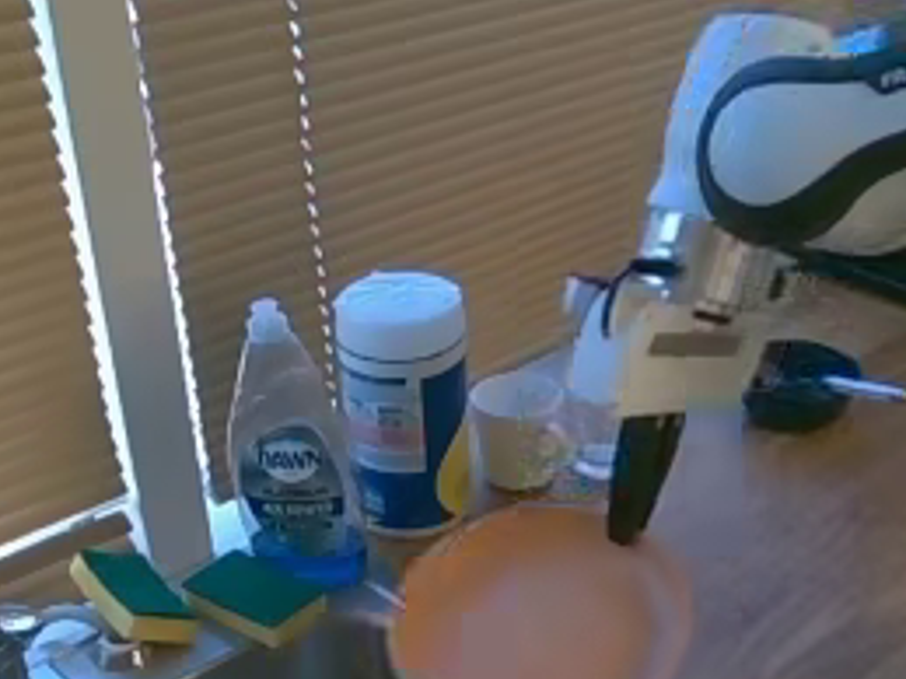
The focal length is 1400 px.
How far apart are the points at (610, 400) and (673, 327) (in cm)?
7.0
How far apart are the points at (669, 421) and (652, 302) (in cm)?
11.6
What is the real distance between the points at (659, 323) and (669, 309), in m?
0.012
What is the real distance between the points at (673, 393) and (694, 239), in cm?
10.2
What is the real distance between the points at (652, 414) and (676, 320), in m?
0.071
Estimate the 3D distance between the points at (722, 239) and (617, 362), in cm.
10.6
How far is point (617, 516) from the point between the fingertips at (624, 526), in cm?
1.1
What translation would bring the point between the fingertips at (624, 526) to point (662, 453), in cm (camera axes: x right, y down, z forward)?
2.5, -5.1, -1.9
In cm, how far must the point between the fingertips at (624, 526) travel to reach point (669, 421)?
8.2
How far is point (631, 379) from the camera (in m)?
0.859
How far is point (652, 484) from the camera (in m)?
0.951
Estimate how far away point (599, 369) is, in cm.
85.3
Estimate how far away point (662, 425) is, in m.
0.932
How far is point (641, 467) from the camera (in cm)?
93.7
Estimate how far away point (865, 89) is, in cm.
72.1
